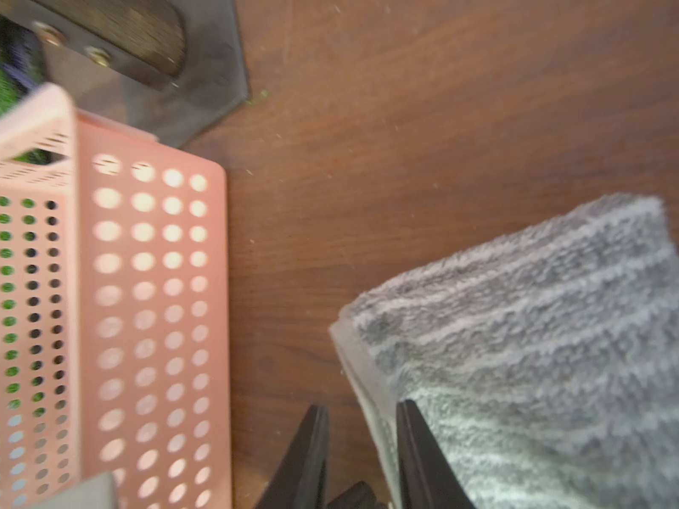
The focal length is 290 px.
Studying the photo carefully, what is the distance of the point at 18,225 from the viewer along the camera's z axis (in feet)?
0.92

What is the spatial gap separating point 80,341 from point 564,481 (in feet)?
0.67

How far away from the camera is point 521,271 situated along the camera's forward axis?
0.11 metres

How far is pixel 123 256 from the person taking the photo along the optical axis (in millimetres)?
145

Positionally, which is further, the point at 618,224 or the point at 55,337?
the point at 55,337

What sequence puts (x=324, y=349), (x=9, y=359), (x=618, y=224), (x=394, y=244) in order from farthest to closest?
(x=9, y=359) → (x=324, y=349) → (x=394, y=244) → (x=618, y=224)

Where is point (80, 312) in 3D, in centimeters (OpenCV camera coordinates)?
(-11.6, 2.4, 13.1)

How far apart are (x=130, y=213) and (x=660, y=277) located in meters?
0.22

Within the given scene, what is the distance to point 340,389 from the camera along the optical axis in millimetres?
158

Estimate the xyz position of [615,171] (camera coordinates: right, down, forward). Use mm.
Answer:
(96, -27, 96)

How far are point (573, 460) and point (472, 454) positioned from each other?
3.4 cm

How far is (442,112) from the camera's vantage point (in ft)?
0.40

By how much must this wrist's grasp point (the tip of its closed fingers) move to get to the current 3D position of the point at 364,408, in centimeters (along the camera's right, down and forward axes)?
(0.9, 1.9, 4.3)

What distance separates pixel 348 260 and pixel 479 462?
98 mm

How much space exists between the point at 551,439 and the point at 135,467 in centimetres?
19.6

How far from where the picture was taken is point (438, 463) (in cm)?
6.3

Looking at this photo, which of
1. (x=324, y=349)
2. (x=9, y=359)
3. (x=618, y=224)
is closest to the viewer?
(x=618, y=224)

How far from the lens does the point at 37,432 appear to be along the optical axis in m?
0.29

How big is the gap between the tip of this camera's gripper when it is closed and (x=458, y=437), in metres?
0.05

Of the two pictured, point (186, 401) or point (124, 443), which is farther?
point (186, 401)

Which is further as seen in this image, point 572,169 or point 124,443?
point 124,443

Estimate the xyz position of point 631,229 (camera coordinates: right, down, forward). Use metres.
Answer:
(0.096, -0.008, 0.091)

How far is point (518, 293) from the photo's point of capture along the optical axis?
10.7 cm

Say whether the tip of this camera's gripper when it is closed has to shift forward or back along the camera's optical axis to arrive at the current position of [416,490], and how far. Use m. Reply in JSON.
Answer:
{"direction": "back", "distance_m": 0.036}

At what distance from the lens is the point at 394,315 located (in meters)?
0.13

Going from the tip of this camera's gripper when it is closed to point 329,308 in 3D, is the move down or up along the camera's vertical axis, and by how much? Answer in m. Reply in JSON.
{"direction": "up", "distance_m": 0.023}

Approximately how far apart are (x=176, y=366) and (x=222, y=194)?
0.10 m
